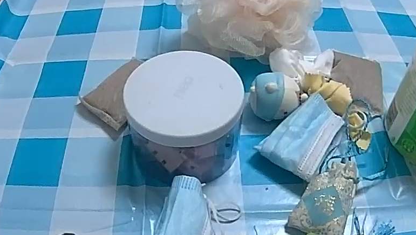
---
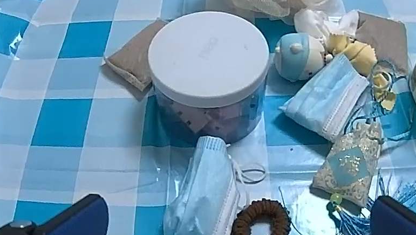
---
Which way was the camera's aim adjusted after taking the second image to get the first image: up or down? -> Up
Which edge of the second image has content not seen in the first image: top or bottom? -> Bottom
